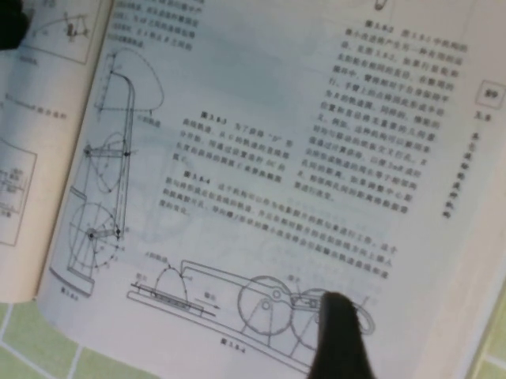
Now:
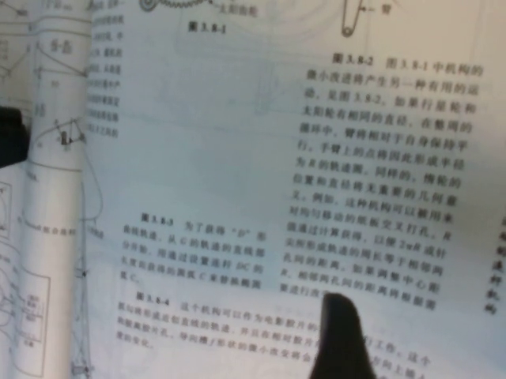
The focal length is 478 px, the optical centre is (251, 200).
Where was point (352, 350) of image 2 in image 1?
on the gripper
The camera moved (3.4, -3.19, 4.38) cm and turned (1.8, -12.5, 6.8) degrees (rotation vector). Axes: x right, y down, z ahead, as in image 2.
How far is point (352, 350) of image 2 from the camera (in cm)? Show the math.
In image 1: it moves with the camera, so can't triangulate
Depth ≈ 8.8 cm
